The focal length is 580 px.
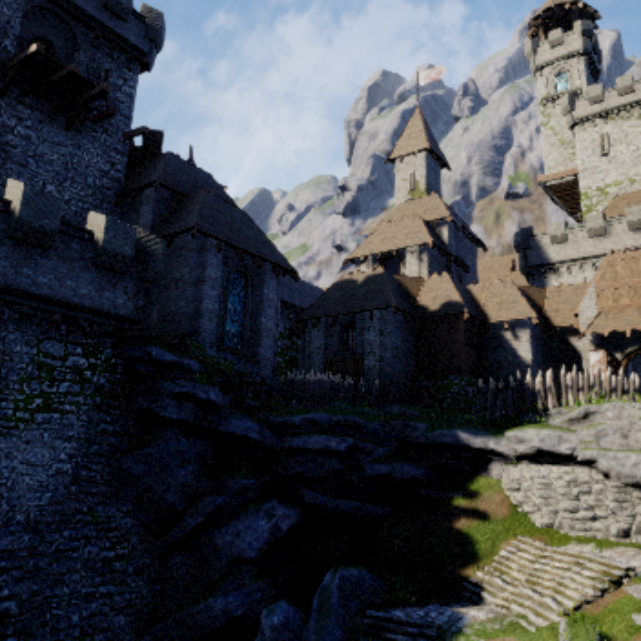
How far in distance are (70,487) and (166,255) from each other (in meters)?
9.57

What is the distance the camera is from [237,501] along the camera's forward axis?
22.9 meters

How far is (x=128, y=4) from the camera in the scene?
30030 millimetres

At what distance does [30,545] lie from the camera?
18540 millimetres

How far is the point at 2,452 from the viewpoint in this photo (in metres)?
18.5

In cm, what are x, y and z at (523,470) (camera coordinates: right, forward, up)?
(856, 2447, -627)

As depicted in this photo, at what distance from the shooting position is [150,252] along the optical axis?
23.1m

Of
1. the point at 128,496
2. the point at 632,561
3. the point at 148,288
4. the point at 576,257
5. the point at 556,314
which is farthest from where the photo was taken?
the point at 576,257

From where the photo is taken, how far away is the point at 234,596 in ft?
67.9

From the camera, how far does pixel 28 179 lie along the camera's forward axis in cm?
2584

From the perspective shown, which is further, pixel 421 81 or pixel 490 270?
pixel 490 270

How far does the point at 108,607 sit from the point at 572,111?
185 feet

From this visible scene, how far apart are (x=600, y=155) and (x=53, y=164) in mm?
47567

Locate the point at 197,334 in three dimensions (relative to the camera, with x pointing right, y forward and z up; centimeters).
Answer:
(-521, 2508, -54)

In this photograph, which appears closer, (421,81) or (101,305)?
(101,305)

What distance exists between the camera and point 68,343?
20578mm

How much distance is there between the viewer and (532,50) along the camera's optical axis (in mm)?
61887

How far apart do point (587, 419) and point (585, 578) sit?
7.46m

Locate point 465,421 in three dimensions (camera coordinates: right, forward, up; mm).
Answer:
(6939, 27780, -4772)

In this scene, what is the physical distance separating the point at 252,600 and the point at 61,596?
619 cm

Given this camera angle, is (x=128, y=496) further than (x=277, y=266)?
No

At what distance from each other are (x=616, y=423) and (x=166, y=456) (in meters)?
17.7

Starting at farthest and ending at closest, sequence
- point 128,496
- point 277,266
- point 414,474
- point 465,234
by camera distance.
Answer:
point 465,234 > point 277,266 > point 414,474 > point 128,496
